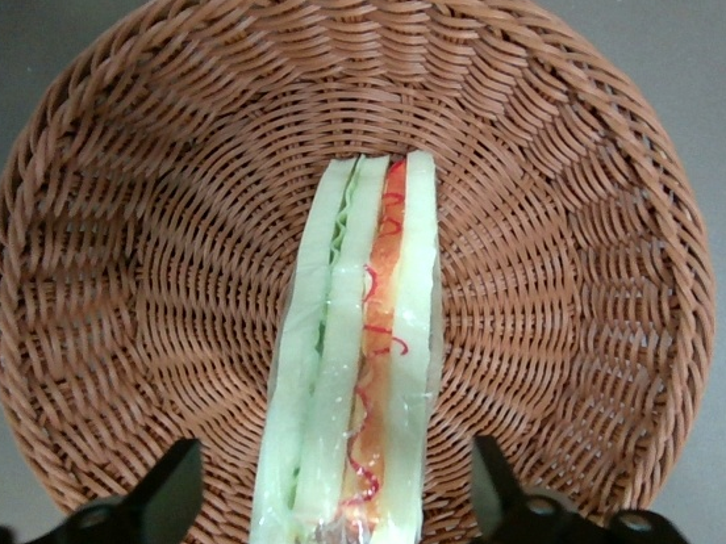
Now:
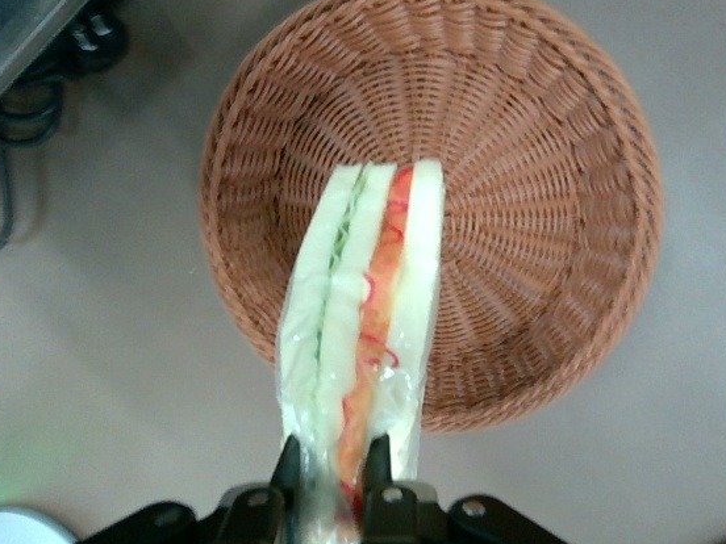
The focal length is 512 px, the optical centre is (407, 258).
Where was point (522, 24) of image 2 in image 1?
[505, 35]
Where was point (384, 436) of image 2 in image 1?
moved
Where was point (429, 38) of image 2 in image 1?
[358, 59]
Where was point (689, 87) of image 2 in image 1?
[713, 132]
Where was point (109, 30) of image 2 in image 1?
out of view
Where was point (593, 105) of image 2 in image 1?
[608, 157]
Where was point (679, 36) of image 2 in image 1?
[698, 64]
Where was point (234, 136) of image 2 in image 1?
[45, 205]
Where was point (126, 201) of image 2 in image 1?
out of view
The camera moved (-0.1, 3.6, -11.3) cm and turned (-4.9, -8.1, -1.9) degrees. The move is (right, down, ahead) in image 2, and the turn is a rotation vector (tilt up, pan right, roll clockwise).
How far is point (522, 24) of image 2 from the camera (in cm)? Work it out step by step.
In image 1: (505, 35)
Lens distortion: small
Without the rotation = (505, 35) rotated by (4.9, 8.1, 1.9) degrees = (598, -25)
Disparity in x = 598 - 522 = 76 px
Pixels from centre = 598 - 407 = 191 px
Depth = (focal length * move right - pixels from centre * move ahead) / disparity = (512 * (-0.1) - 191 * (-11.3)) / 76 = (-51.2 - (-2158.3)) / 76 = 2107.1 / 76 = 27.7 cm
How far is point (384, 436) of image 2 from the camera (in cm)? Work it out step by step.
In image 1: it moved, so can't triangulate
Depth by eye ≈ 14.4 cm
